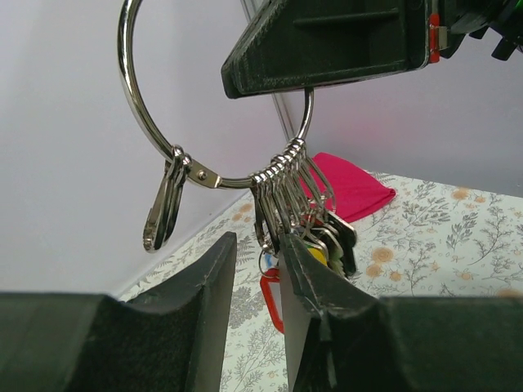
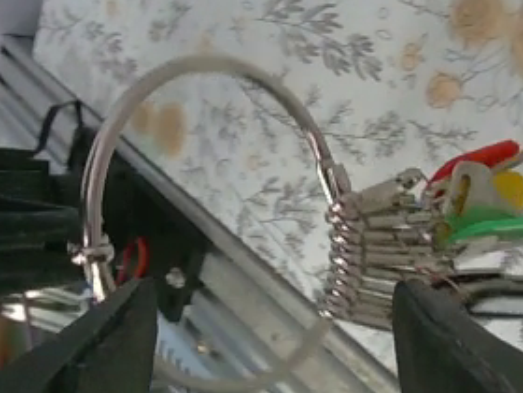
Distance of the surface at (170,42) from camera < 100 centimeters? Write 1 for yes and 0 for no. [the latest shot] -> 1
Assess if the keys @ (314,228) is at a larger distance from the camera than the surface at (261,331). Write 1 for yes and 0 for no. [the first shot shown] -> 0
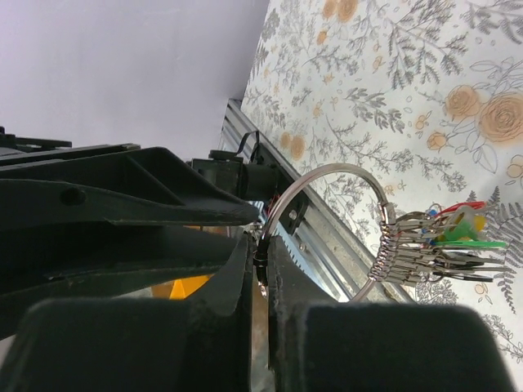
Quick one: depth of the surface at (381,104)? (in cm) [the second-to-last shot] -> Somewhere near 38.3 centimeters.
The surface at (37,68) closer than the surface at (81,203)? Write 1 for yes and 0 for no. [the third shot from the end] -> 1
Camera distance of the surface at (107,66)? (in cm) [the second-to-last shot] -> Its depth is about 60.0 centimeters.
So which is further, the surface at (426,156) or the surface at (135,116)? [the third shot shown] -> The surface at (135,116) is further away.
